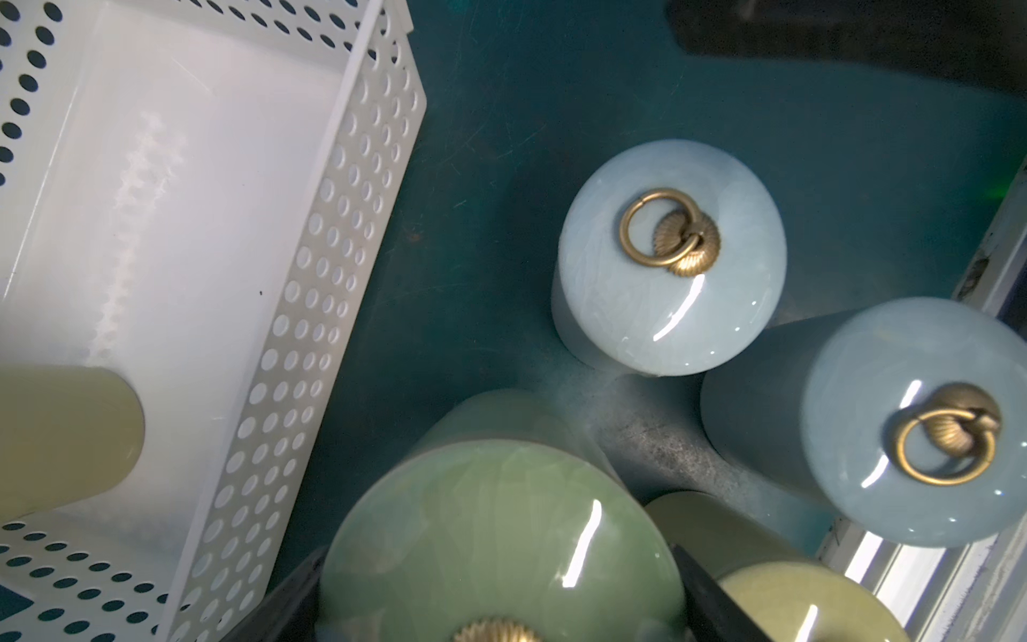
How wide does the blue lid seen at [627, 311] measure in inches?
3.1 inches.
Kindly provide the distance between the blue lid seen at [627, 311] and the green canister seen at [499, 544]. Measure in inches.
3.4 inches.
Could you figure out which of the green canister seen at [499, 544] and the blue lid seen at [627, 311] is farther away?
The blue lid.
